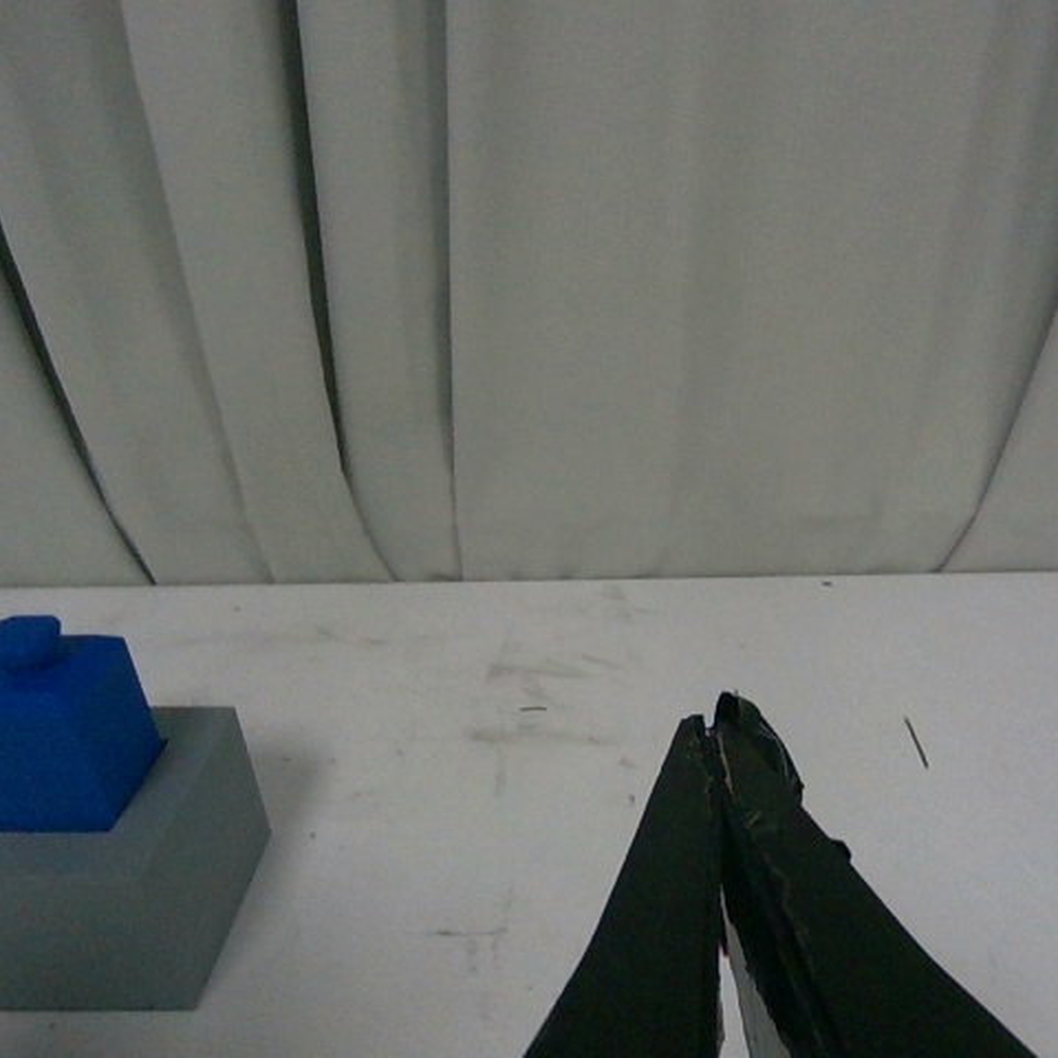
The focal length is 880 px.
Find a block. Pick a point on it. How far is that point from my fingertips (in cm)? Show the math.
Where the fingertips would meet: at (669, 736), depth ≈ 10.0 cm
Block: at (54, 737), depth ≈ 30.0 cm
Ahead = object depth - fingertip depth = 30.0 - 10.0 = 20.0 cm
Right of the fingertips ≈ -19.6 cm
Down from the fingertips ≈ 4.6 cm
Total distance = √(ahead² + right² + down²) = √(20.0² + (-19.6)² + 4.6²) = 28.4 cm
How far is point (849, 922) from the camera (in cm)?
6.8
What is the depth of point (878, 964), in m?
0.064
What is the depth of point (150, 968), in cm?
32.7
